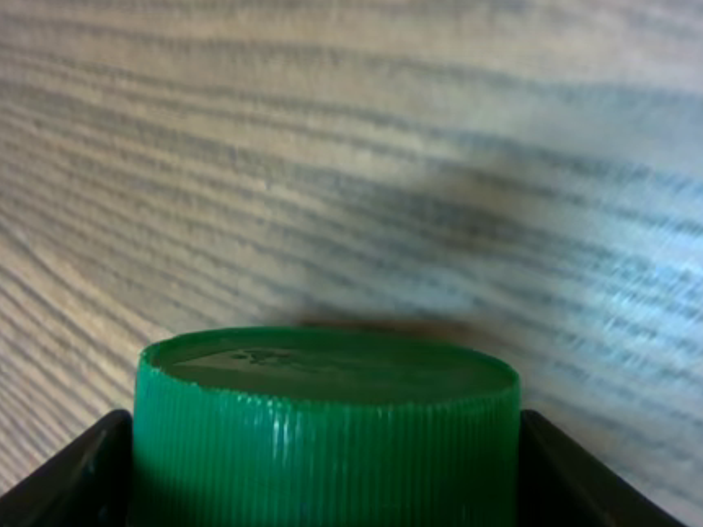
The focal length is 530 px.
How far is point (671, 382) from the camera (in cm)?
11.2
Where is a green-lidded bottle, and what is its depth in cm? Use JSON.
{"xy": [322, 434], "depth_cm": 6.5}
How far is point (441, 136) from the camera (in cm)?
13.1
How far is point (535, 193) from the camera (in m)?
0.123
